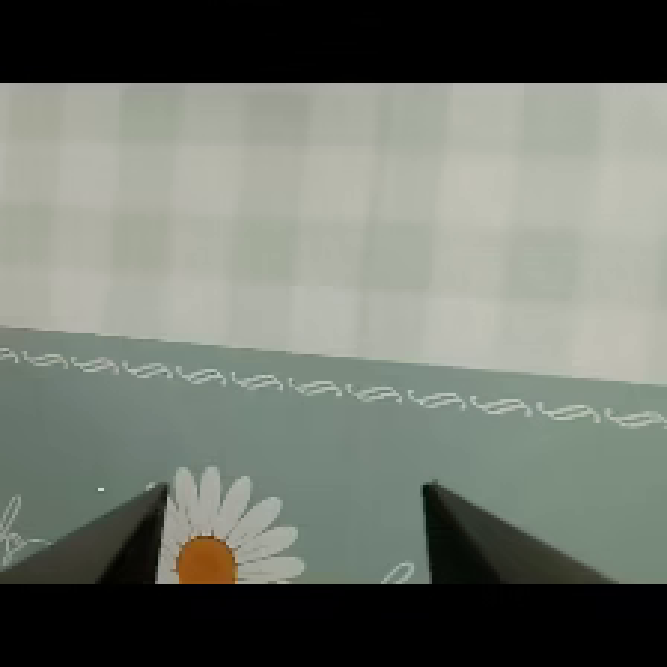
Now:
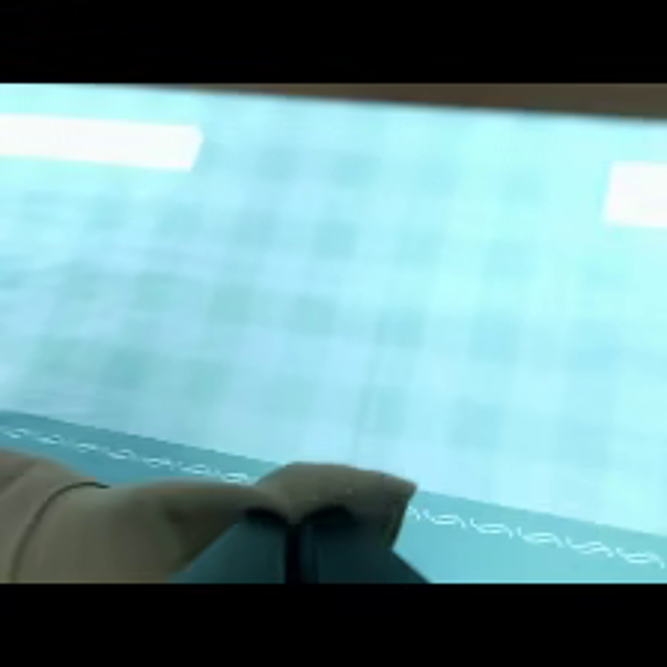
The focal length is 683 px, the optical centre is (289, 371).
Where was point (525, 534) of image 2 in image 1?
[619, 422]
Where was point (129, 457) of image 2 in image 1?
[61, 370]
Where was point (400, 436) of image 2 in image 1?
[428, 300]
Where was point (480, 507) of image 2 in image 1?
[552, 391]
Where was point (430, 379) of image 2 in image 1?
[465, 210]
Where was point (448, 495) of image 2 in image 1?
[504, 379]
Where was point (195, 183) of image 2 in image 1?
out of view
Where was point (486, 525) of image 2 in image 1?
[562, 415]
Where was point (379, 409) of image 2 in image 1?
[395, 264]
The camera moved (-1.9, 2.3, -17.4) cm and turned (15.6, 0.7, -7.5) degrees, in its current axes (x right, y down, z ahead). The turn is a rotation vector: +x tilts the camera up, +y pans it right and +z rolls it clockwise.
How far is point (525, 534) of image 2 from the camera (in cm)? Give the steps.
Match in image 1: (619, 422)
Lens distortion: small
With the camera's turn undone = (619, 422) rotated by (-15.6, -0.7, 7.5) degrees = (608, 663)
Disparity in y = 663 - 534 = 129 px
Pixels from centre = 663 - 371 = 292 px
Depth = (focal length * move down - pixels from centre * move ahead) / disparity = (683 * 2.3 - 292 * (-17.4)) / 129 = (1570.9 - (-5080.8)) / 129 = 6651.7 / 129 = 51.6 cm
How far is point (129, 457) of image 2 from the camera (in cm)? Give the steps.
Match in image 1: (61, 370)
Lens distortion: small
With the camera's turn undone = (61, 370) rotated by (-15.6, -0.7, 7.5) degrees = (34, 528)
Disparity in x = 34 - 129 = -95 px
Pixels from centre = 34 - 289 = -255 px
Depth = (focal length * move right - pixels from centre * move ahead) / disparity = (683 * (-1.9) - (-255) * (-17.4)) / (-95) = (-1297.7 - 4437) / (-95) = -5734.7 / (-95) = 60.4 cm
